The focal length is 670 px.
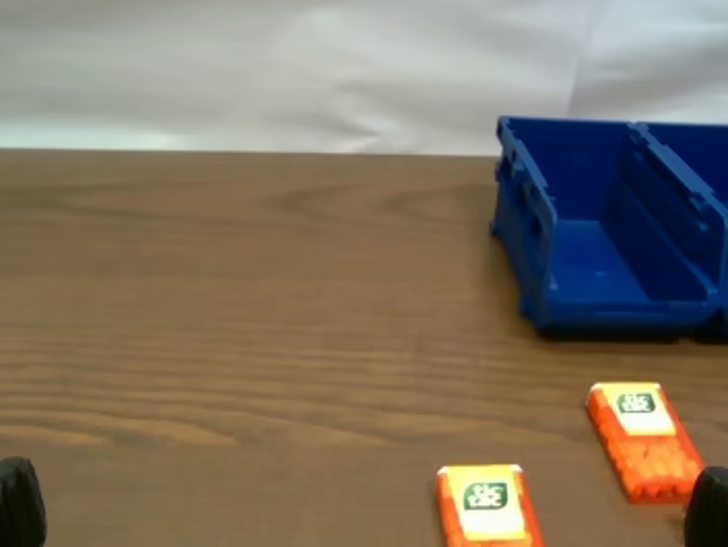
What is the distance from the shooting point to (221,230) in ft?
1.62

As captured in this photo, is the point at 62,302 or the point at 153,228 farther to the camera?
the point at 153,228

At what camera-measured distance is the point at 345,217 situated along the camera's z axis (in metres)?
0.52

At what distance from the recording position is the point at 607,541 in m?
0.29

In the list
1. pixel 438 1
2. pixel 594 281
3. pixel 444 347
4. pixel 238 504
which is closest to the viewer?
pixel 238 504

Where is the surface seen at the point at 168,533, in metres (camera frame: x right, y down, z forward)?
(-0.083, 0.109, 0.281)

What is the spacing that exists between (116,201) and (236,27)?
17.4 centimetres

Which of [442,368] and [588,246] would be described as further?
[588,246]

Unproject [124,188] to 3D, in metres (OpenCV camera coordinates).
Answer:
(-0.196, -0.069, 0.542)

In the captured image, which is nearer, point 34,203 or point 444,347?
point 444,347

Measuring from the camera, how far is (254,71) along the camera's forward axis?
569mm

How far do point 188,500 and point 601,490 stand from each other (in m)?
0.19

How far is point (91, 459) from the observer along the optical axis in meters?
0.31

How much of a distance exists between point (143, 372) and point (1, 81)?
1.185 ft

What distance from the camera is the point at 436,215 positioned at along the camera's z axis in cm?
52.5

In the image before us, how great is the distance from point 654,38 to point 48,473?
0.55 meters

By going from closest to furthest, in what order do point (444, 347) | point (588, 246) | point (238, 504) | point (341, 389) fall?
point (238, 504) < point (341, 389) < point (444, 347) < point (588, 246)

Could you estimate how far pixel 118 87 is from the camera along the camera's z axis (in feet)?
1.89

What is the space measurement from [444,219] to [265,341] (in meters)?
0.19

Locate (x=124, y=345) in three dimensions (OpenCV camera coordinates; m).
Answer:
(-0.137, 0.041, 0.380)

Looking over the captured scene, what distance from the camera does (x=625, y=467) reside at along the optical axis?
1.025ft

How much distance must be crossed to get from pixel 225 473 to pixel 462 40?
0.41 metres

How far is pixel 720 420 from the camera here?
35.0 cm
